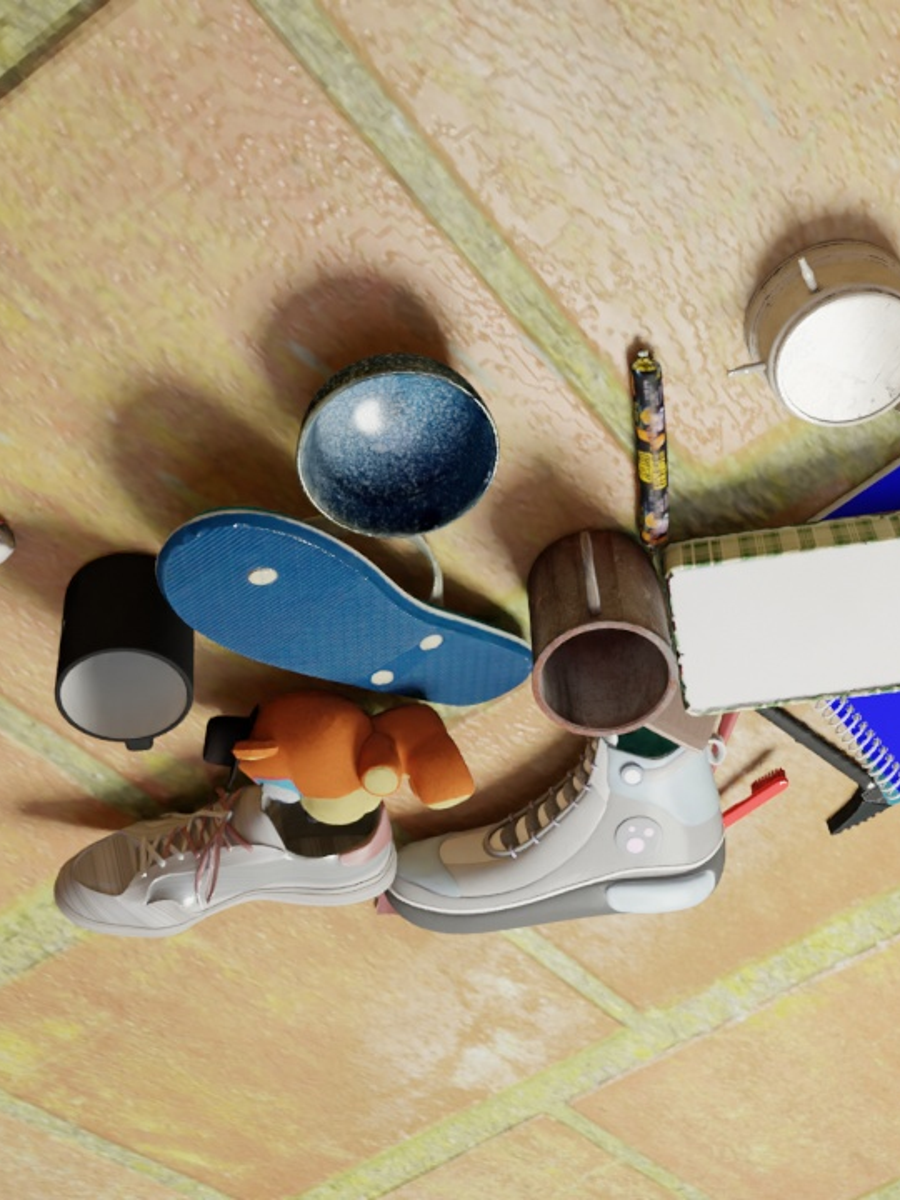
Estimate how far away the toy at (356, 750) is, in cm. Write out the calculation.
Opposite edges: (206, 744), (472, 775)
Real span across the line of sight ≈ 17.7 cm
Apparent span = √((472 − 206)² + (775 − 744)²) = 268 px
Focal length ≈ 1530 px
Distance = focal length × real span ÷ apparent span = 1530 × 17.7 ÷ 268 = 101.0 cm
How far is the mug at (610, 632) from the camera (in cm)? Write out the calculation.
Opposite edges: (604, 529), (604, 736)
Real span across the line of sight ≈ 13.0 cm
Apparent span = 736 − 529 = 207 px
Distance = focal length × real span ÷ apparent span = 1530 × 13.0 ÷ 207 = 96.1 cm
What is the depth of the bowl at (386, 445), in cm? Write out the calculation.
Opposite edges: (297, 446), (498, 445)
Real span across the line of sight ≈ 11.5 cm
Apparent span = √((498 − 297)² + (446 − 445)²) = 201 px
Distance = focal length × real span ÷ apparent span = 1530 × 11.5 ÷ 201 = 87.5 cm
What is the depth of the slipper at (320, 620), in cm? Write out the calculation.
Opposite edges: (168, 538), (495, 699)
Real span across the line of sight ≈ 22.8 cm
Apparent span = √((495 − 168)² + (699 − 538)²) = 364 px
Distance = focal length × real span ÷ apparent span = 1530 × 22.8 ÷ 364 = 95.8 cm
